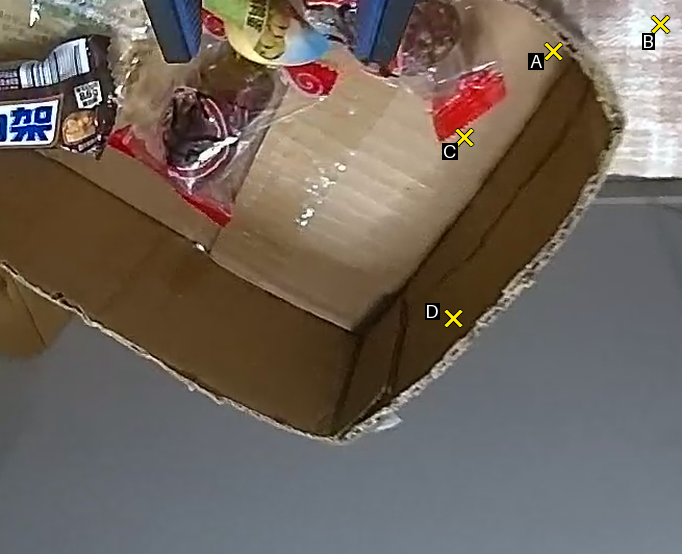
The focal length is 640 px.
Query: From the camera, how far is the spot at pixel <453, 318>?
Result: Somewhere near 21 centimetres.
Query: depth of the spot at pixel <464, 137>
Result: Approximately 22 centimetres.
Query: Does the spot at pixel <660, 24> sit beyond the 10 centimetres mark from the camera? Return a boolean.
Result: True
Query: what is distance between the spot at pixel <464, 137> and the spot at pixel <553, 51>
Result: About 4 centimetres apart.
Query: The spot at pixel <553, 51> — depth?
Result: 19 centimetres, roughly.
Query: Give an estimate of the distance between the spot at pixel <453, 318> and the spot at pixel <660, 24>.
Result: My estimate is 12 centimetres.
